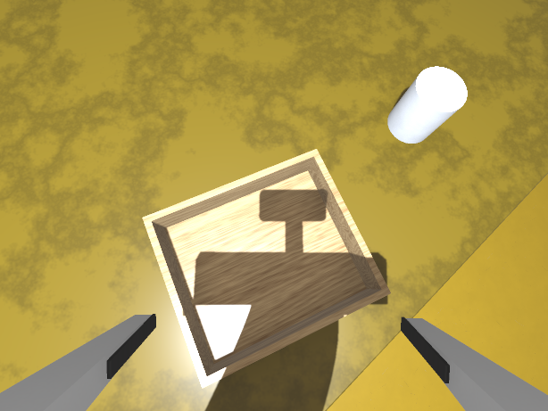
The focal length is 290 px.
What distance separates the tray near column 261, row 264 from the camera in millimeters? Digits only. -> 348
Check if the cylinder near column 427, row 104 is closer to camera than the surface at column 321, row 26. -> Yes.
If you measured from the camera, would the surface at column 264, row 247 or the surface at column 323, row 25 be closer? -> surface at column 264, row 247
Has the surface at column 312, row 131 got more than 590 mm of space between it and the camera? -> No.
